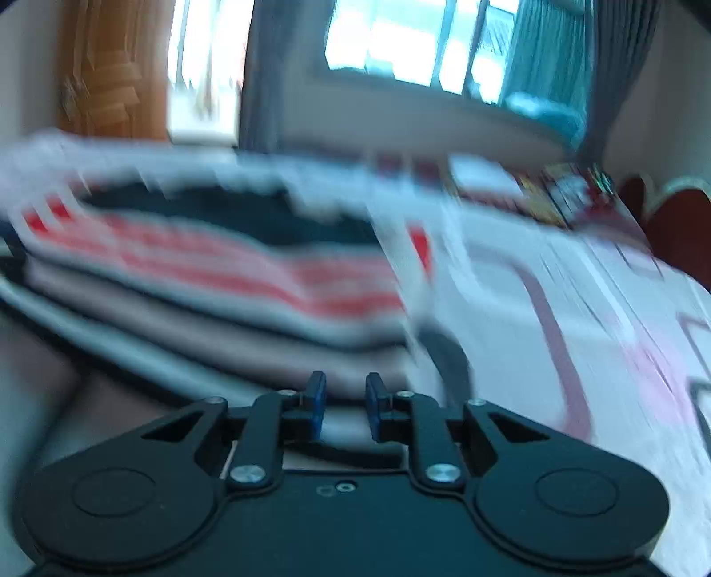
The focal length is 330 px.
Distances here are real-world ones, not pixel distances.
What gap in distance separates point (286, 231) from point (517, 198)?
3.750 ft

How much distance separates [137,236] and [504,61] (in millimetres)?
3276

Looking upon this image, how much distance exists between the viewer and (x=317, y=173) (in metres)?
0.448

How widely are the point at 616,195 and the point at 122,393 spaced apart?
5.958 ft

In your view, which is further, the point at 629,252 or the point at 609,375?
the point at 629,252

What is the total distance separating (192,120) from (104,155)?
3.182 metres

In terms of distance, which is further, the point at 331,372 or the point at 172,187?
the point at 172,187

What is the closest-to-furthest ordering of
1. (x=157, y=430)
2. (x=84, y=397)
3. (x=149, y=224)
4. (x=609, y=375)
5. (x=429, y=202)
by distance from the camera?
(x=157, y=430) < (x=84, y=397) < (x=609, y=375) < (x=149, y=224) < (x=429, y=202)

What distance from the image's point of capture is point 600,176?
123.6 cm

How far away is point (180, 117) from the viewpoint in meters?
2.801

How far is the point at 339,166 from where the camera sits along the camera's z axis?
1430 millimetres

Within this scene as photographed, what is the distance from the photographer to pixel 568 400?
0.198m

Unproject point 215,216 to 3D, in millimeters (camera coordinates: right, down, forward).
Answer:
(-136, -86, 303)

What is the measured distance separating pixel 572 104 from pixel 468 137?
70.58 inches

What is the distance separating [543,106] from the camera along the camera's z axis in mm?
1686

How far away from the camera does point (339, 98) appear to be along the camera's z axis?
1591mm

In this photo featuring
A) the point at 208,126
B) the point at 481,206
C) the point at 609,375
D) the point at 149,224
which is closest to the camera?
the point at 609,375

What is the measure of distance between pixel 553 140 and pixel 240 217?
200.9 cm

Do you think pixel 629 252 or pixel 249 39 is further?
pixel 249 39

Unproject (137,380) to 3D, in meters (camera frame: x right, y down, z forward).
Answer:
(-0.119, 0.044, 0.152)

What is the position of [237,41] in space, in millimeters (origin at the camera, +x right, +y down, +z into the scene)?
(-1175, -2731, 2486)

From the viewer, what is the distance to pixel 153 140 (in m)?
1.807

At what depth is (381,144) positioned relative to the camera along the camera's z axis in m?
1.723
